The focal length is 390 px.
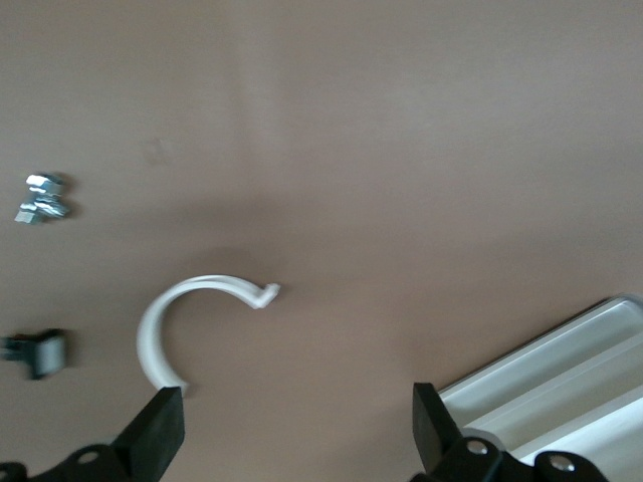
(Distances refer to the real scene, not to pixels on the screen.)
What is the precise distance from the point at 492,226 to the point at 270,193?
0.256 m

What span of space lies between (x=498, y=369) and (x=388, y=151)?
29.1cm

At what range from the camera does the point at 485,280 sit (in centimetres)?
46.1

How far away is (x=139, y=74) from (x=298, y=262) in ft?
0.849

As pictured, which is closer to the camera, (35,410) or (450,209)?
(450,209)

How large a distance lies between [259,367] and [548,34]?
490 millimetres

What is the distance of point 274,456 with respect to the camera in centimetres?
50.5

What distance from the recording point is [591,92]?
1.372 feet

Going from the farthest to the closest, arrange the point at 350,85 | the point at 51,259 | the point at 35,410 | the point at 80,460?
the point at 35,410 → the point at 51,259 → the point at 350,85 → the point at 80,460

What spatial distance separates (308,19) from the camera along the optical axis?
1.289ft

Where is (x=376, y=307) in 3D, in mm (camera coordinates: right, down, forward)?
(61, 74, 464)

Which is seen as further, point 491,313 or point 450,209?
point 491,313

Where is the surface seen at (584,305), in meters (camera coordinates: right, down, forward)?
(0.318, 0.074, 0.473)

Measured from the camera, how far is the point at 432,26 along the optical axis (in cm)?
39.8

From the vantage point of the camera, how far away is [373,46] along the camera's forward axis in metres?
0.401

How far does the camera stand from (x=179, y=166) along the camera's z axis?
1.376ft

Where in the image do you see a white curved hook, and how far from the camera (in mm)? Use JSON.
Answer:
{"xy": [151, 333], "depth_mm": 448}

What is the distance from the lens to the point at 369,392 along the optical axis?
0.489 m
